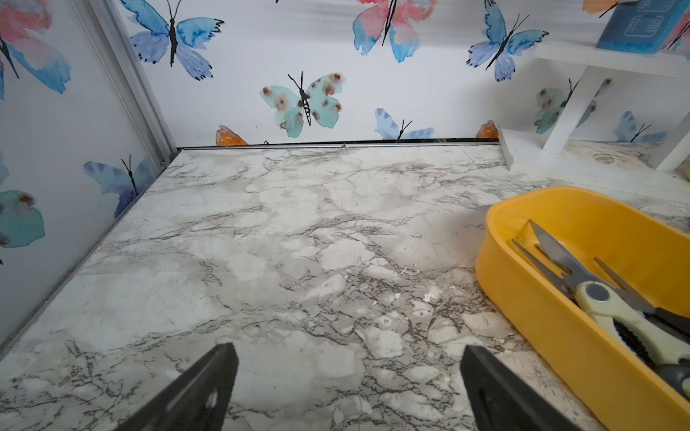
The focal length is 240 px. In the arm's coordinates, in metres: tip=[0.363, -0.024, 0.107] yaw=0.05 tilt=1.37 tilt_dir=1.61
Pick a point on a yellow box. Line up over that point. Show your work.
Yellow box: pixel (600, 228)
Going straight down, the gripper lands: below the image
Offset right in the image ~ 0.264 m
Offset up in the image ~ 0.148 m
Image right, in the arm's axes = (cos(yaw), sin(yaw)) = (cos(0.05), sin(0.05)) = (0.999, 0.050)
Image up, in the arm's axes = (-sin(yaw), cos(yaw)) = (-0.050, 0.999)
Move = offset right * image right + offset up * image up = 0.264 * (0.999, 0.050) + 0.148 * (-0.050, 0.999) = (0.256, 0.161) m
New position = tip + move = (0.363, -0.024) + (0.256, 0.161) = (0.619, 0.137) m
Distance to move = sqrt(0.256**2 + 0.161**2) = 0.302 m
Lined up already (within 0.02 m)? 0.302 >= 0.02, so no
